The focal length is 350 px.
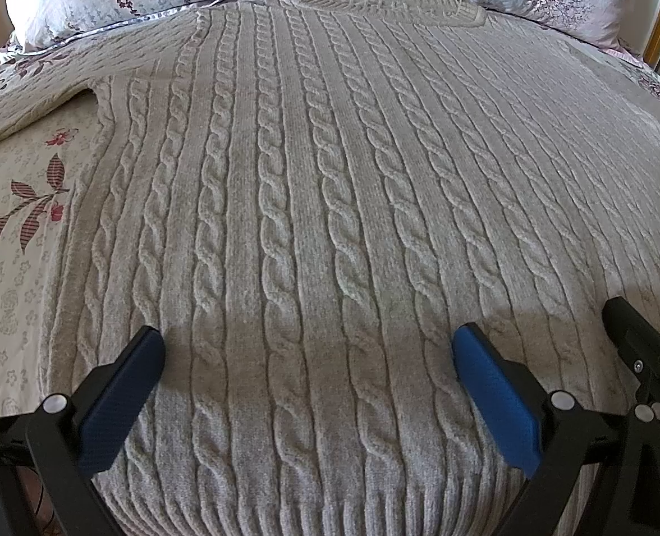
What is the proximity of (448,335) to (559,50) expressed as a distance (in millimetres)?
390

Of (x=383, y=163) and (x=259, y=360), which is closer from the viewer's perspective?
(x=259, y=360)

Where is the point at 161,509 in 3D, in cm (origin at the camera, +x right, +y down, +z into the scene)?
(-5.1, 7.9, 8.0)

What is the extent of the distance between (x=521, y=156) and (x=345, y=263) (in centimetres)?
12.8

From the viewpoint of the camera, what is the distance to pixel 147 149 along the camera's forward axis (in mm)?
155

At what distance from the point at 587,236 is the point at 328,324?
5.53 inches

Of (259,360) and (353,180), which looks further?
(353,180)

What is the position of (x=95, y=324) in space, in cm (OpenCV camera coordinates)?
(-8.9, 2.4, 10.8)

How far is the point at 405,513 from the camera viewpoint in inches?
3.38

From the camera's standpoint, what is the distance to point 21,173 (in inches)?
6.04

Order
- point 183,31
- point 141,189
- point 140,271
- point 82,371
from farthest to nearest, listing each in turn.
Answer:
point 183,31, point 141,189, point 140,271, point 82,371

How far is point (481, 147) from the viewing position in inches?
6.63

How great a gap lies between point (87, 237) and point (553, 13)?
0.584 m

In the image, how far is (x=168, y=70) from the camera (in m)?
0.197

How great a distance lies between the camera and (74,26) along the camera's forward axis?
25.0 centimetres

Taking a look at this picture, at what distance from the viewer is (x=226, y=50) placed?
0.216m

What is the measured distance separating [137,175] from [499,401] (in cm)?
17.4

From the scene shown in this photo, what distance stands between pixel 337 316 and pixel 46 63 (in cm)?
43.6

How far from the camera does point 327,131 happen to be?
0.167 meters

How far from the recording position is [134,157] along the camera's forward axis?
0.497 ft

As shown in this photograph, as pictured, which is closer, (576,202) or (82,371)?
(82,371)

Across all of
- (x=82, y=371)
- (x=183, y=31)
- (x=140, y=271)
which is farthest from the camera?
(x=183, y=31)

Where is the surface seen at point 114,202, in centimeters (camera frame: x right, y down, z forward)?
(-10.1, -2.9, 13.7)
